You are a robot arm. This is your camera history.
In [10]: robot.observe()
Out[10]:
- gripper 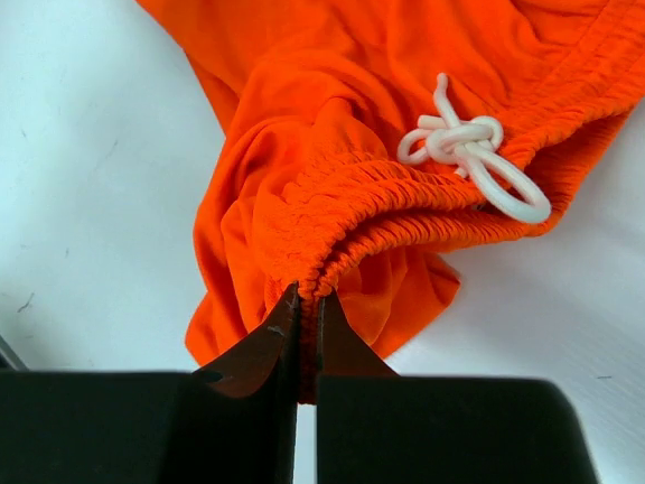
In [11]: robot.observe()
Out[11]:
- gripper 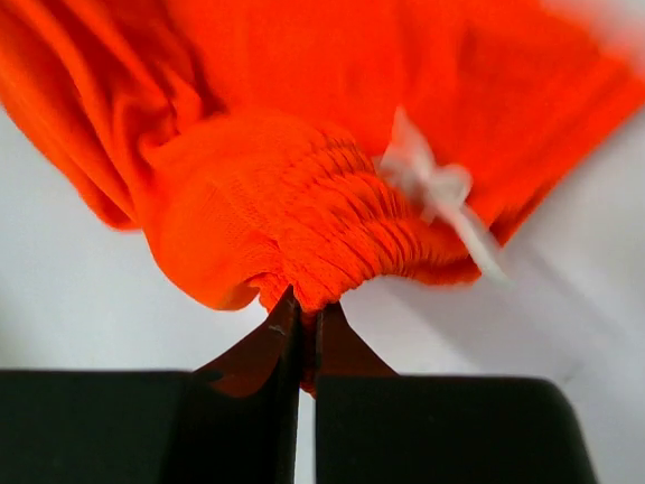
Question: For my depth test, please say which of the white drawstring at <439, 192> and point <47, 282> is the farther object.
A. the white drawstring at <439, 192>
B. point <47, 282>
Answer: B

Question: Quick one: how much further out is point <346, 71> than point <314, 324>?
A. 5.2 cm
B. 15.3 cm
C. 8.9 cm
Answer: B

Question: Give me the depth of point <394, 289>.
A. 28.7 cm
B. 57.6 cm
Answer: A

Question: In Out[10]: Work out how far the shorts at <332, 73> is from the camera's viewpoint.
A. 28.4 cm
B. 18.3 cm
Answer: A

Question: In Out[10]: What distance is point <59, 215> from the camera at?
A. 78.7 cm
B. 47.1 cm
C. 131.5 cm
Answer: B

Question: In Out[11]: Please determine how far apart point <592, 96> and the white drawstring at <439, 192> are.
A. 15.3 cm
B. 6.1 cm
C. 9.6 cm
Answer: C

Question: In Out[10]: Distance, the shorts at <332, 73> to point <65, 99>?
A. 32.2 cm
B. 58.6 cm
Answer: A

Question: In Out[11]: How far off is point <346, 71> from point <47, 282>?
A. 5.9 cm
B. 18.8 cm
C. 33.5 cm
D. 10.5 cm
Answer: C

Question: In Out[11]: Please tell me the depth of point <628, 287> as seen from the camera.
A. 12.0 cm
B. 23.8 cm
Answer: B

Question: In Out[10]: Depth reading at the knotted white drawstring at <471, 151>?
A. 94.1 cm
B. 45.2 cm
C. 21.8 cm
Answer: C

